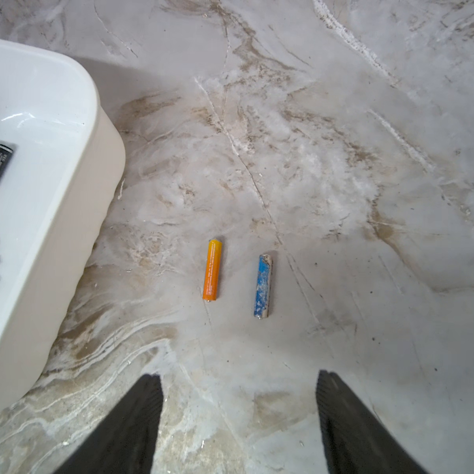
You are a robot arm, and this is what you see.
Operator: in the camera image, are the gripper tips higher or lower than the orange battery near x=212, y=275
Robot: lower
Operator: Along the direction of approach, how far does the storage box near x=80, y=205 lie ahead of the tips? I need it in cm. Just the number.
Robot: 10.7
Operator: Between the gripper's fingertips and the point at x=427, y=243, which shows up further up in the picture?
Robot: the point at x=427, y=243
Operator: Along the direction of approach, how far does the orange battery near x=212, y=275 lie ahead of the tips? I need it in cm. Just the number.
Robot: 10.2
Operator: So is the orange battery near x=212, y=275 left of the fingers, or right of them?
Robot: left
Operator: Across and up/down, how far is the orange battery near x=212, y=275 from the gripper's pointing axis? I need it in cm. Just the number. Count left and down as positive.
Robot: [+2.2, +2.6]
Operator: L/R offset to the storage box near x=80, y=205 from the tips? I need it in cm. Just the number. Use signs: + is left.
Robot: +11.0
